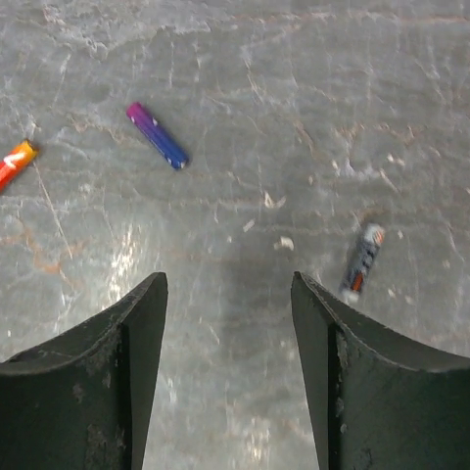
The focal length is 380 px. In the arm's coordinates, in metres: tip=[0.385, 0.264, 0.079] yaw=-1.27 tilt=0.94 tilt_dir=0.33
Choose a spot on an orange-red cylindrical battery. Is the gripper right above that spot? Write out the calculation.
Orange-red cylindrical battery: at (24, 152)
Spot straight below the gripper: (232, 275)
Error right in the picture ≈ -0.115 m
Error up in the picture ≈ 0.068 m
Picture right, in the arm's axes = (cos(yaw), sin(yaw)) = (cos(-1.27), sin(-1.27)) = (0.296, -0.955)
Picture up, in the arm's axes = (-sin(yaw), cos(yaw)) = (0.955, 0.296)
Move = error right × picture right + error up × picture up = -0.115 × (0.296, -0.955) + 0.068 × (0.955, 0.296) = (0.031, 0.130) m
Goal = tip + move = (0.385, 0.264) + (0.031, 0.130) = (0.416, 0.394) m
Length of the move = √(0.031² + 0.130²) = 0.134 m
Lined up (within 0.02 m)? 0.134 ≥ 0.02, so no
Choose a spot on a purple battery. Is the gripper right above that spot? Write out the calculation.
Purple battery: at (138, 115)
Spot straight below the gripper: (232, 275)
Error right in the picture ≈ -0.051 m
Error up in the picture ≈ 0.088 m
Picture right, in the arm's axes = (cos(yaw), sin(yaw)) = (cos(-1.27), sin(-1.27)) = (0.296, -0.955)
Picture up, in the arm's axes = (-sin(yaw), cos(yaw)) = (0.955, 0.296)
Move = error right × picture right + error up × picture up = -0.051 × (0.296, -0.955) + 0.088 × (0.955, 0.296) = (0.069, 0.075) m
Goal = tip + move = (0.385, 0.264) + (0.069, 0.075) = (0.454, 0.339) m
Length of the move = √(0.069² + 0.075²) = 0.102 m
Lined up (within 0.02 m)? 0.102 ≥ 0.02, so no
